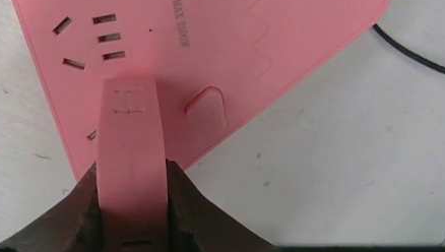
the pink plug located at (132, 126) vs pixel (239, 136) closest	the pink plug located at (132, 126)
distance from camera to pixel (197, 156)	17 centimetres
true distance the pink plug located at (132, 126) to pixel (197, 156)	5 centimetres
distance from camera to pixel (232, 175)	22 centimetres
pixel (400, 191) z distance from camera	25 centimetres
